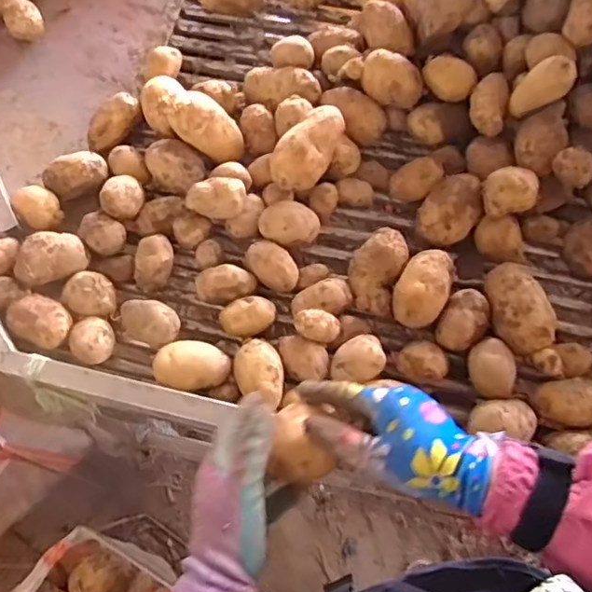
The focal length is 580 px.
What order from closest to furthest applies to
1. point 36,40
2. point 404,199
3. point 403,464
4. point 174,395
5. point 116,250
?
point 403,464
point 174,395
point 116,250
point 404,199
point 36,40

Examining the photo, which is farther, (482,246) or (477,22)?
(477,22)

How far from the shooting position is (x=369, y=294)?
0.70 metres

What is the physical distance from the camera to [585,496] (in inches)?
15.86

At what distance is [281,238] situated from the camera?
0.71 meters

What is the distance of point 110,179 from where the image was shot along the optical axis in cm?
72.1

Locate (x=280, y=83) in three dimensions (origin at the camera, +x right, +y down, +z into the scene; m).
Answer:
(-0.023, -0.289, 0.792)

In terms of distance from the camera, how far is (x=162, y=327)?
0.66 m

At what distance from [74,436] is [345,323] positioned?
889mm

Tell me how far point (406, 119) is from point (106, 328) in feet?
1.57

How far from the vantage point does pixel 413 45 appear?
81.8 centimetres

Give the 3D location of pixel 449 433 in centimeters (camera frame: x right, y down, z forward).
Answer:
(11.7, 10.6, 46.8)

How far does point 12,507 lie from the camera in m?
1.15

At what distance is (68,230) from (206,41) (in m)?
0.38

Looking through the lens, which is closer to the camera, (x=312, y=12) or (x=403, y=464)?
(x=403, y=464)

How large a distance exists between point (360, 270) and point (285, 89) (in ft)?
0.92

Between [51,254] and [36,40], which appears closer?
[51,254]

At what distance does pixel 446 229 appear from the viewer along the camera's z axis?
0.73m

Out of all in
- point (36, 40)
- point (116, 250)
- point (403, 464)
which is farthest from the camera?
point (36, 40)

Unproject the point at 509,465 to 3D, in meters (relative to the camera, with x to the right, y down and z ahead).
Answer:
(0.149, 0.120, 0.433)

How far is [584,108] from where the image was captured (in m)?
0.75

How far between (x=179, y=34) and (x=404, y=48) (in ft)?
1.15

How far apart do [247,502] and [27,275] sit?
410mm
